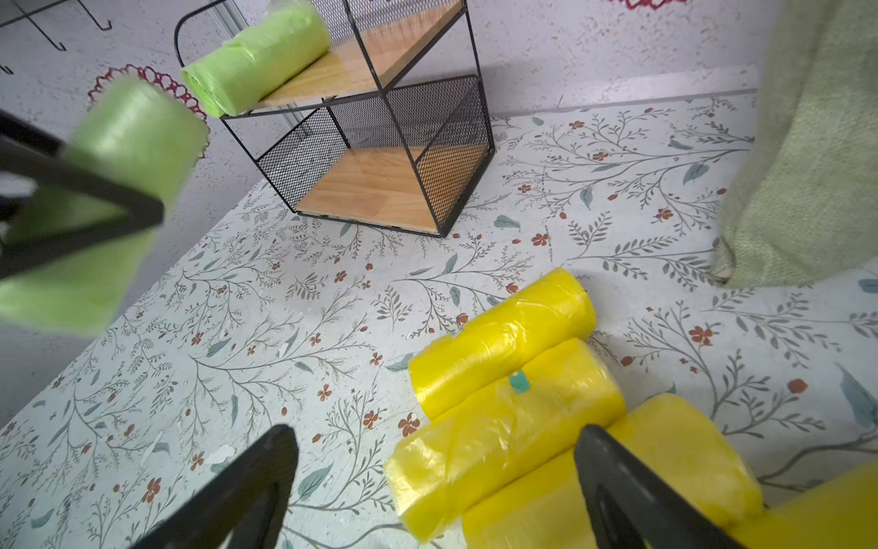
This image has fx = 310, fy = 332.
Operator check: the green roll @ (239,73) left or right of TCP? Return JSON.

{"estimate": "left"}

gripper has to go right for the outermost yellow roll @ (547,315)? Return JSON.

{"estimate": true}

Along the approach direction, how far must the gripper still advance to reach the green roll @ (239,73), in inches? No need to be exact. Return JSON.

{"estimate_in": 12}

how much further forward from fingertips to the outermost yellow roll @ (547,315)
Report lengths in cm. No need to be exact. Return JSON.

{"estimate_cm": 11}

